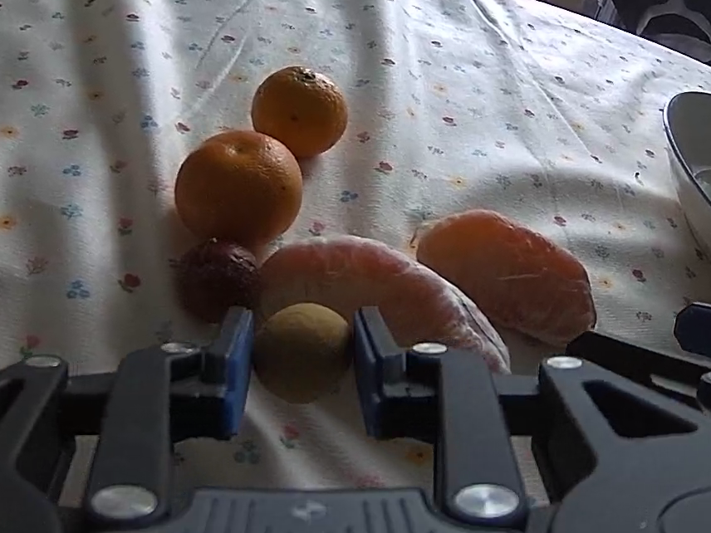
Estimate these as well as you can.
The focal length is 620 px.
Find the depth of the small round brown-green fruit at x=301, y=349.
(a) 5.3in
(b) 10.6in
(a)
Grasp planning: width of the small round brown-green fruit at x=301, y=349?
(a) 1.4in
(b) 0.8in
(b)
